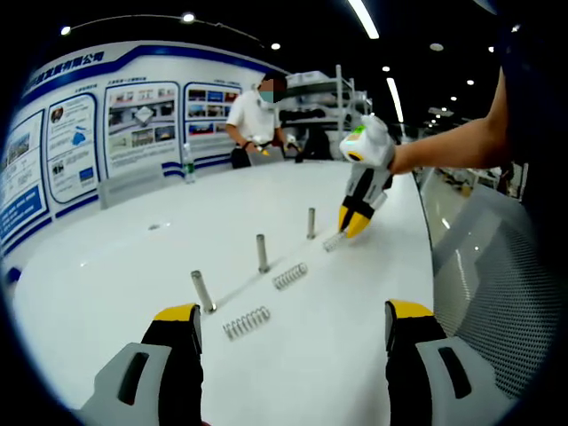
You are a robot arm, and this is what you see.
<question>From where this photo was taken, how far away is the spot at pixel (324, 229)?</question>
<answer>I'd say 39.2 cm.</answer>
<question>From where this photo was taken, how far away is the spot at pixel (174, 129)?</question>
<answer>I'd say 171.8 cm.</answer>
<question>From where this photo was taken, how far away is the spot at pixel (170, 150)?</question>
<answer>I'd say 176.9 cm.</answer>
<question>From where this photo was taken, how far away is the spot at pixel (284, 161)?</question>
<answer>I'd say 168.0 cm.</answer>
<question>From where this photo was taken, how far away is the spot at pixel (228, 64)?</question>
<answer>I'd say 191.8 cm.</answer>
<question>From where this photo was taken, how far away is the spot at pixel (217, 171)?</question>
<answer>I'd say 240.0 cm.</answer>
